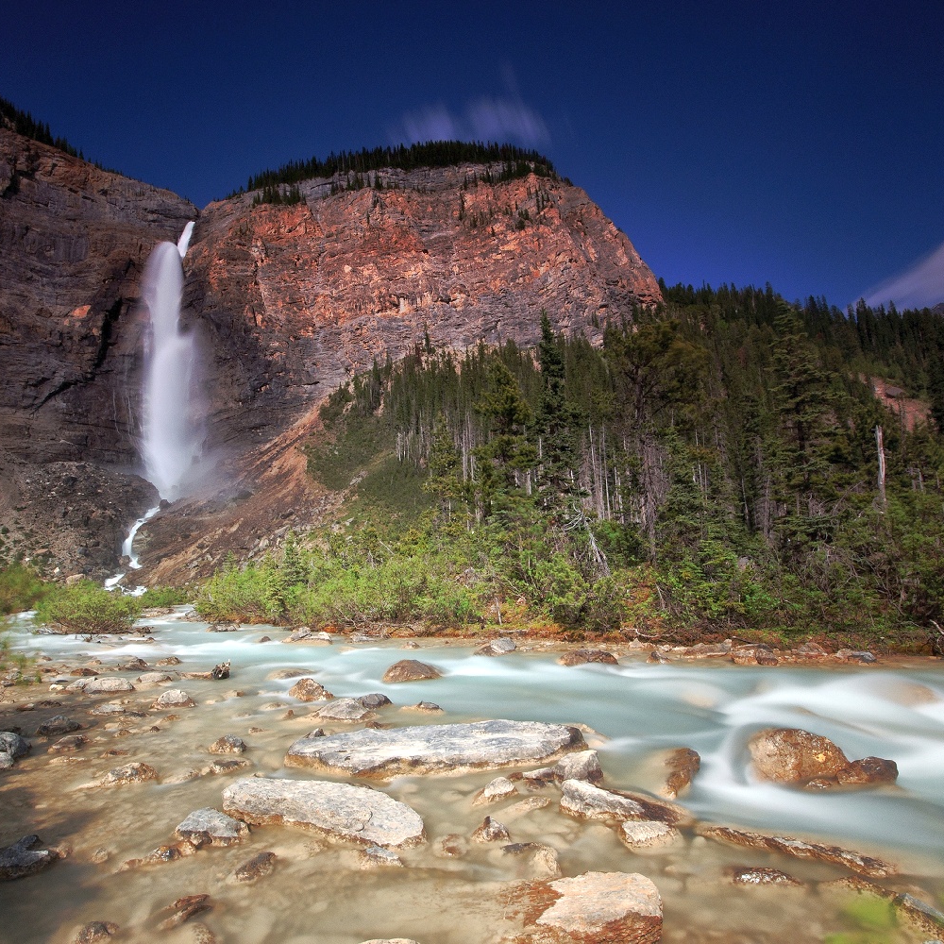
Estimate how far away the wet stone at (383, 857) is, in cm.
450.0
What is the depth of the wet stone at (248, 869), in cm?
438.7
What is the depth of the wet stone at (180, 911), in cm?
390.6
